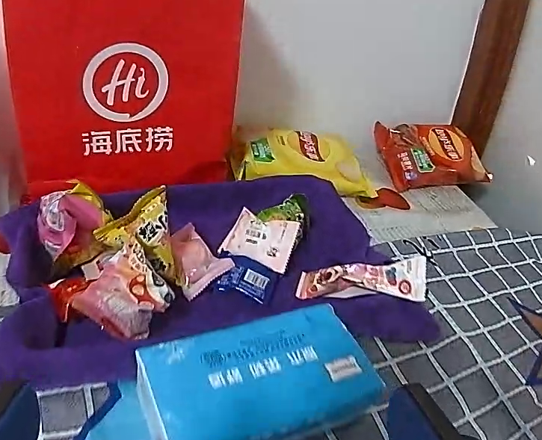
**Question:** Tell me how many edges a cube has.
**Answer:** Twelve edges

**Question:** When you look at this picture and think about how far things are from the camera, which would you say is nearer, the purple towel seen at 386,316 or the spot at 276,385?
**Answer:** spot at 276,385

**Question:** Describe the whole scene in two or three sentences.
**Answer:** A number of small wrapped snacks are spread on a rumpled cloth, with a blue package with white writing in front of them. Behind them are a large red bag with a white "Hi" logo, a yellow chip bag and a reddish-orange chip bag against a pale wall. A grey cloth with a white grid pattern covers the surface on the right.

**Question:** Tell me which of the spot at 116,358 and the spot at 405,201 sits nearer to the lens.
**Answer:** spot at 116,358

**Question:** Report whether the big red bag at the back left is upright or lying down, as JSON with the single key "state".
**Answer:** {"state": "upright"}

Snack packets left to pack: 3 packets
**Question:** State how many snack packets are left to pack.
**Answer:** There are 3 packets left to pack.

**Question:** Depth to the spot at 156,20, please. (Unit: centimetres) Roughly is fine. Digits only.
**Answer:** 39

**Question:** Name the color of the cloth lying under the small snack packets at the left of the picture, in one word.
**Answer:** Purple

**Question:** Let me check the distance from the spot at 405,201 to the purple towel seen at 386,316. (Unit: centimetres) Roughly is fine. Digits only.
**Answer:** 27

